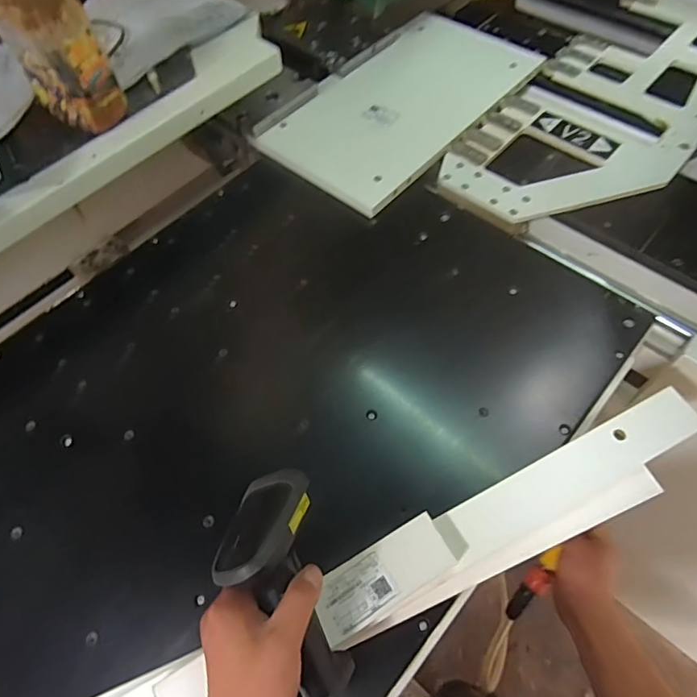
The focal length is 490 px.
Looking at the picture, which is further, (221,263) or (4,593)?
(221,263)

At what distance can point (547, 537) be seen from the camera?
46.0 cm

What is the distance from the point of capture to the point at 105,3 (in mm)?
755

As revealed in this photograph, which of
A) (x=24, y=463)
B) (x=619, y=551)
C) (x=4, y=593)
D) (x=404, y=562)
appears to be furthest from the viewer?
(x=619, y=551)

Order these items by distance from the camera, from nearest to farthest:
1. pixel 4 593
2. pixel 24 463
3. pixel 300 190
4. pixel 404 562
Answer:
1. pixel 404 562
2. pixel 4 593
3. pixel 24 463
4. pixel 300 190

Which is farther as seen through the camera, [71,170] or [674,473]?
[674,473]

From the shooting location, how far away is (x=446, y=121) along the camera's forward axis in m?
0.804

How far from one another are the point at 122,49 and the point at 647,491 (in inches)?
33.67

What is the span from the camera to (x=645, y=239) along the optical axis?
2.270 feet

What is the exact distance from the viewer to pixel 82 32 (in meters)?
0.529

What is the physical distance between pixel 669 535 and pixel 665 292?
1.642 ft

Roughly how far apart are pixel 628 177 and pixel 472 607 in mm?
1104

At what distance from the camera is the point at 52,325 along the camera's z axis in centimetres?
63.5

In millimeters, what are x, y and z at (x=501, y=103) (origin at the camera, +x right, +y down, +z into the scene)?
(253, -405, 816)

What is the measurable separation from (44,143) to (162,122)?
0.483 feet

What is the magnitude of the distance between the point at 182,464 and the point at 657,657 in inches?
51.53

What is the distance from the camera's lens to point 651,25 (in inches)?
36.59

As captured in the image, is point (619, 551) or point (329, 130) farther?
point (619, 551)

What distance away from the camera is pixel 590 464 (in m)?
0.487

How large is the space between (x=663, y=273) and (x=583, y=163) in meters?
0.209

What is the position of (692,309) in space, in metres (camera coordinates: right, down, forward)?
(0.459, -0.052, 0.660)

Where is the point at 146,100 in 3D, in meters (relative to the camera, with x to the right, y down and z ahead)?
(-0.268, -0.329, 0.652)

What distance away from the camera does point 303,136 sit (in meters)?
0.777
